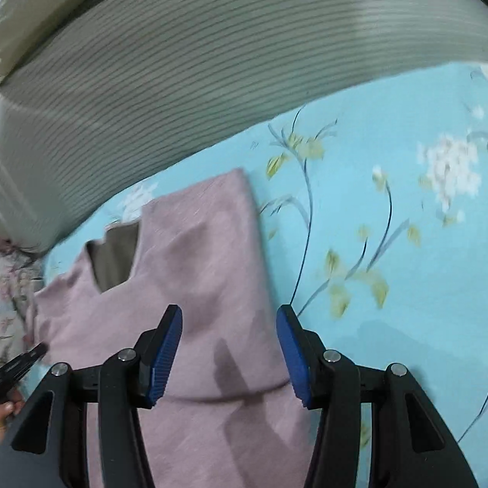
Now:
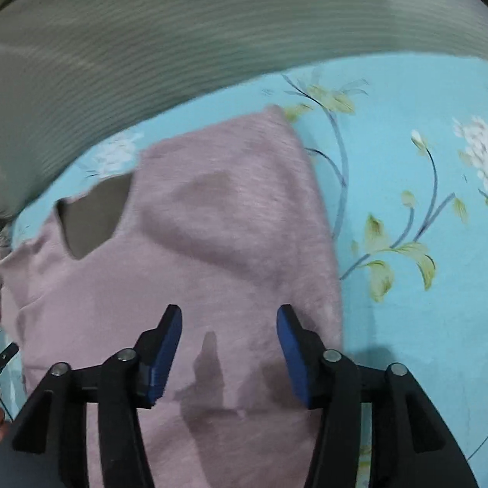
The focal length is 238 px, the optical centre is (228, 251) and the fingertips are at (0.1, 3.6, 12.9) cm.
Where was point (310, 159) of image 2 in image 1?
[282, 209]
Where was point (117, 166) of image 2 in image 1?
[137, 213]
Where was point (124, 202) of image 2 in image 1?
[135, 246]
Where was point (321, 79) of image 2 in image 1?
[298, 125]
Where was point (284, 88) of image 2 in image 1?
[267, 139]
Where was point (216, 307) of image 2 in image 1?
[213, 329]
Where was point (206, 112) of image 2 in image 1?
[208, 165]
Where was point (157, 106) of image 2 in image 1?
[166, 159]
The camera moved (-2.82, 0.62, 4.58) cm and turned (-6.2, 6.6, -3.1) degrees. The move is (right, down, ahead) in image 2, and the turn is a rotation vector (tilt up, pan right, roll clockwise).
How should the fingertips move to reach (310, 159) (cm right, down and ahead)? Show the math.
In image 1: (282, 209)
Lens distortion: too large to triangulate
Depth ≈ 13.9 cm
Right of the camera ≈ 5.3 cm
Down from the camera ≈ -5.9 cm
Offset = (right, down, depth) − fingertips = (5.3, -5.9, 13.9) − (0.1, 3.6, 12.9) = (5.2, -9.5, 1.0) cm
Would the fingertips close on that exact spot? no
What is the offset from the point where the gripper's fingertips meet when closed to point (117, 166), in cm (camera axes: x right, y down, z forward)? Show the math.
In image 1: (137, 213)
Lens distortion: too large to triangulate
Depth ≈ 24.0 cm
Right of the camera ≈ -12.8 cm
Down from the camera ≈ -9.8 cm
Offset = (right, down, depth) − fingertips = (-12.8, -9.8, 24.0) − (0.1, 3.6, 12.9) = (-12.9, -13.4, 11.1) cm
Would the fingertips close on that exact spot? no
